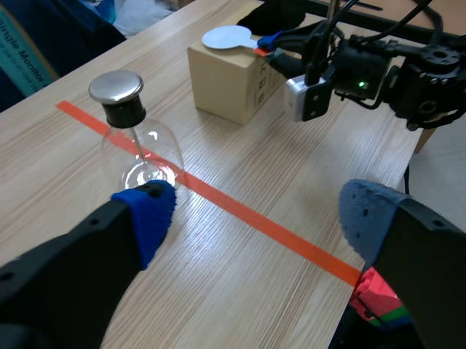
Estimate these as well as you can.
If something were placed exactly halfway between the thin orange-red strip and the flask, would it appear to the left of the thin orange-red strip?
Yes
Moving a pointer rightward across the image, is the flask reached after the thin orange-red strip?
No
